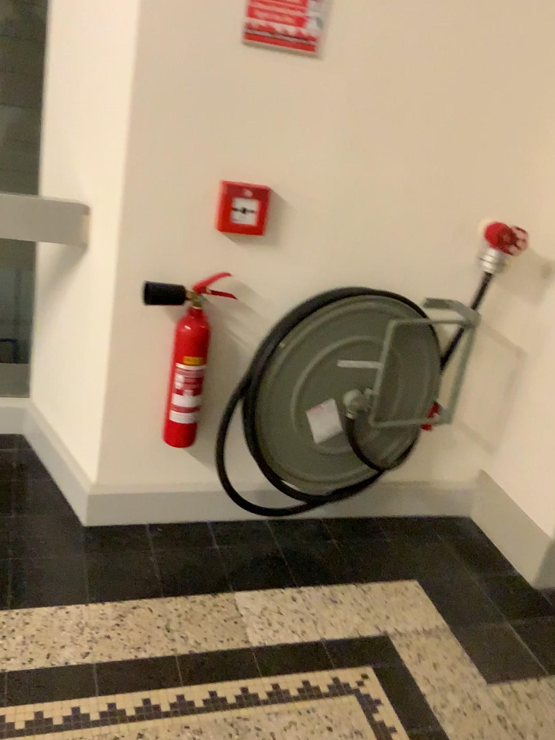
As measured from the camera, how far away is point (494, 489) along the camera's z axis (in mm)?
2484

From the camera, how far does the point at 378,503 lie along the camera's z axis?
8.34 ft

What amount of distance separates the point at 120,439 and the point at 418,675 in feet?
3.49

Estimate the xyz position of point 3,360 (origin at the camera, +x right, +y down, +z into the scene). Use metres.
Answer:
(-1.06, -0.04, 2.72)

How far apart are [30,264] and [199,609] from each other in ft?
4.25

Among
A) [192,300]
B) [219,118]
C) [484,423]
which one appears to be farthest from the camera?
[484,423]

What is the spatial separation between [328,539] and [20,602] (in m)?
0.98

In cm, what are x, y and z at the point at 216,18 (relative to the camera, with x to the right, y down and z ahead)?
(-15, -88, 173)

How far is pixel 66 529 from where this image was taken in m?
2.14

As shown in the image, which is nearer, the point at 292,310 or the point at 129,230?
the point at 129,230

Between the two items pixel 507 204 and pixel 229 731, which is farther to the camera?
pixel 507 204

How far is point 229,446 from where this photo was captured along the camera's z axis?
2.28 m

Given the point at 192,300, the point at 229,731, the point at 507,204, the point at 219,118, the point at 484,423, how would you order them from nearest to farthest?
the point at 229,731 < the point at 219,118 < the point at 192,300 < the point at 507,204 < the point at 484,423

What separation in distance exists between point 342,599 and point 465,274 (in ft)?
3.53

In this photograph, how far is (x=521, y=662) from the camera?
1.99m

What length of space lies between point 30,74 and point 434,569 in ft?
6.65

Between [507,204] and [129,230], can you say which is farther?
[507,204]

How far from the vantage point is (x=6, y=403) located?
2598 mm

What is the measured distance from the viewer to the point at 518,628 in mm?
2115

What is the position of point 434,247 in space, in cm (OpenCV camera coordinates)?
(49, -38, 219)

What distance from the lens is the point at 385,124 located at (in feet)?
6.50

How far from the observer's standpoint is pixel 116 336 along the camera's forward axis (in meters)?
2.01

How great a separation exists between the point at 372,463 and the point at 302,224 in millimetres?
820
